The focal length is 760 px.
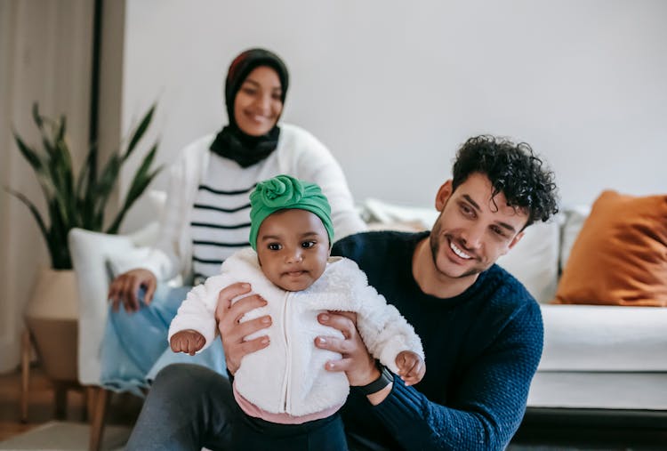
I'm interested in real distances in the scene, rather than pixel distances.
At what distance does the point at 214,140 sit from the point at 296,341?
1.49 metres

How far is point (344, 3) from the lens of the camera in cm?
357

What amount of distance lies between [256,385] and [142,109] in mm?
2673

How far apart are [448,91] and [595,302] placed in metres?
1.33

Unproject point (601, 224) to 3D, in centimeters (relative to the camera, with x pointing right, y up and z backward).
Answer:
(99, 0, -280)

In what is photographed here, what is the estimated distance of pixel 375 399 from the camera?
1263 millimetres

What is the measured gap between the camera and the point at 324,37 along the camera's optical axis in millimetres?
3592

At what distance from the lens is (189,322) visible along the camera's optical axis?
3.98 feet

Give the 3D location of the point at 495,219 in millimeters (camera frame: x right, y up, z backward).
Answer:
(305, 12, -1430)

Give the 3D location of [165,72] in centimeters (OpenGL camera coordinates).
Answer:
(-80, 73, -361)

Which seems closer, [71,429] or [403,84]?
[71,429]

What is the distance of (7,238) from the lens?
3.85m

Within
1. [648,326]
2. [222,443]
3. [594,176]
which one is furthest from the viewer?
[594,176]

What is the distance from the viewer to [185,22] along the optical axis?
3598 millimetres

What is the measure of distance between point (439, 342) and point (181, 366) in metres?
0.51

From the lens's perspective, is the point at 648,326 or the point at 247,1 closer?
the point at 648,326

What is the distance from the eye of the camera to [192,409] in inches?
55.9

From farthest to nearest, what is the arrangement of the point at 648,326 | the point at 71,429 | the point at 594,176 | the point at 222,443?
the point at 594,176, the point at 71,429, the point at 648,326, the point at 222,443

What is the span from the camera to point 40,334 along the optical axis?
2986mm

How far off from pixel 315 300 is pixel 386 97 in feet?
8.20

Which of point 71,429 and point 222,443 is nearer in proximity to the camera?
point 222,443

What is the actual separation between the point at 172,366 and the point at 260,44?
2.39 meters

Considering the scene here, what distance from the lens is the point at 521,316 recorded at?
150 cm
